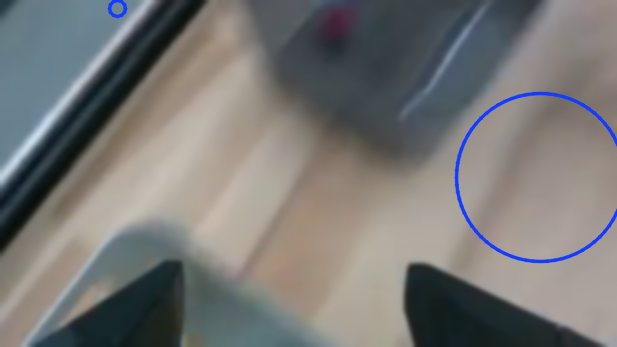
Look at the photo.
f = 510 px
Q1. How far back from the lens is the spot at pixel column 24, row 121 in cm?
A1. about 133.5 centimetres

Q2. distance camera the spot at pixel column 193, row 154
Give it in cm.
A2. about 32.6 centimetres

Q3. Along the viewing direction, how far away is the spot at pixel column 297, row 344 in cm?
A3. about 28.0 centimetres

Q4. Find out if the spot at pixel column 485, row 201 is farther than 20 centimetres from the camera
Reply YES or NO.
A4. YES

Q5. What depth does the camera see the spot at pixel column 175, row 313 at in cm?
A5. about 9.2 centimetres

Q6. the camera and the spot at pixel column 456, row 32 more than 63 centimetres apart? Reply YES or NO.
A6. NO

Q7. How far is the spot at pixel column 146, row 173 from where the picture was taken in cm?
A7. about 32.2 centimetres

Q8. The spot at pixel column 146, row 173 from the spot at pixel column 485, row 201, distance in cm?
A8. about 20.8 centimetres

